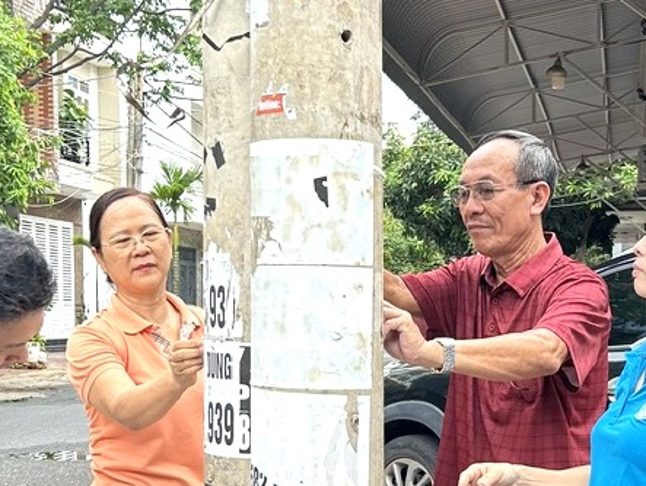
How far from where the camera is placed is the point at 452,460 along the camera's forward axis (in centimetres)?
325

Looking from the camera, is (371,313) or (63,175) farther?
(63,175)

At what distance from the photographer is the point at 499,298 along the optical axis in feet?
10.7

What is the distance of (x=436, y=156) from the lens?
1286 inches

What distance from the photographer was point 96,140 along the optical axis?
3455 centimetres

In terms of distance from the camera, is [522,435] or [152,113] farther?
[152,113]

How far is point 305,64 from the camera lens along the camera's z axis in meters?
2.01

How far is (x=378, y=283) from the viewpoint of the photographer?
2.05 m

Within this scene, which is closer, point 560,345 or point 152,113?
point 560,345

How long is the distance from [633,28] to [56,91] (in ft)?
63.1

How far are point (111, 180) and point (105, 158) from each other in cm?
66

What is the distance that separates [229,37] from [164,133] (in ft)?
121

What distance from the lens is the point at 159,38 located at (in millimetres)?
22875

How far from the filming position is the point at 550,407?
3061mm

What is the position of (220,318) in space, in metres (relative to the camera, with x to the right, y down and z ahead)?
(-0.19, 0.14, 2.32)

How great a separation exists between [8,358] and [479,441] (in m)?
1.27

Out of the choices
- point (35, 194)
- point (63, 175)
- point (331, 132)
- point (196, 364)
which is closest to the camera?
point (331, 132)

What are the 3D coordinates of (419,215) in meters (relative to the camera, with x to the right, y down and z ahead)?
(2.42, -0.70, 31.19)

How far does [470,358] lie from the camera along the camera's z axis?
104 inches

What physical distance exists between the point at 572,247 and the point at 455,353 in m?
23.8

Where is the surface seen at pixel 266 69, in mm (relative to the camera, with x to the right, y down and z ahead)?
(-94, -288, 2055)

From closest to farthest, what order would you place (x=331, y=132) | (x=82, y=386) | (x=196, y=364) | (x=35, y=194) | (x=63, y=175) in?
(x=331, y=132) < (x=196, y=364) < (x=82, y=386) < (x=35, y=194) < (x=63, y=175)

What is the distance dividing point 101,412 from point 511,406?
3.49 ft
